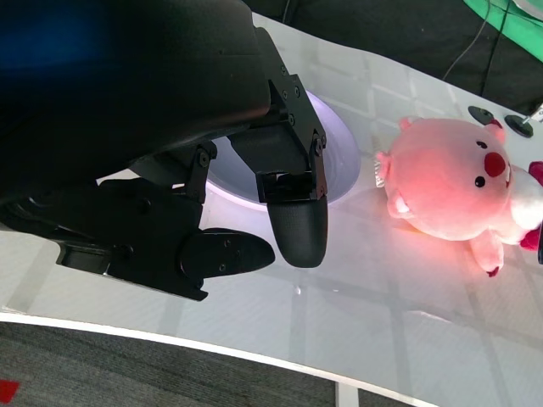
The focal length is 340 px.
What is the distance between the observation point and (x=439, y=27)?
94.2cm

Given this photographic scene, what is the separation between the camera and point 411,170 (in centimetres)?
30.5

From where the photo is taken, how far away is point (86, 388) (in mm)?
801

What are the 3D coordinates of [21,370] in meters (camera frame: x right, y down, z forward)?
(-0.595, 0.390, 0.779)

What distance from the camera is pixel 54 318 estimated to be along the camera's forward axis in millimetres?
197

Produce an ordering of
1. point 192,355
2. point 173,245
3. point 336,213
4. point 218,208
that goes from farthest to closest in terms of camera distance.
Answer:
point 192,355 → point 336,213 → point 218,208 → point 173,245

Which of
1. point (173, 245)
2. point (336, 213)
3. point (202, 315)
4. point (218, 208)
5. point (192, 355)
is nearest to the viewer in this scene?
point (173, 245)

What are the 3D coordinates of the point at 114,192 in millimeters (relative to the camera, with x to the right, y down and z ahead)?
(-44, -3, 91)

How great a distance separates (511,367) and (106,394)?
86.6cm

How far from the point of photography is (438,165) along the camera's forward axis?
0.960 ft

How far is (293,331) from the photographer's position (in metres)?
0.24

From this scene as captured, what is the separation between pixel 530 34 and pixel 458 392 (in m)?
1.11

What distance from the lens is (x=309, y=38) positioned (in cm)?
54.8

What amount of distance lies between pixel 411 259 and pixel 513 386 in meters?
0.13

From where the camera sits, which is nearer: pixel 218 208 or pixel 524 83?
pixel 218 208

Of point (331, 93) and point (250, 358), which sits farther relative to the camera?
point (331, 93)

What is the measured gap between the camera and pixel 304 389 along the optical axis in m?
0.97

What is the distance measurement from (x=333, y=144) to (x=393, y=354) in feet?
0.68

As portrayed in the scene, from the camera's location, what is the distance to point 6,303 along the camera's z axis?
19.3 centimetres

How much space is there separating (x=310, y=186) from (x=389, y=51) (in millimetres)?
1009

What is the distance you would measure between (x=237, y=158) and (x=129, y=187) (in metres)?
0.22

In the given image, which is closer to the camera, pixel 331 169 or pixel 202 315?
pixel 202 315

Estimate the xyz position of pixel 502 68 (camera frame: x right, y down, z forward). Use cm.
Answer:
(68.6, -41.1, 100.8)
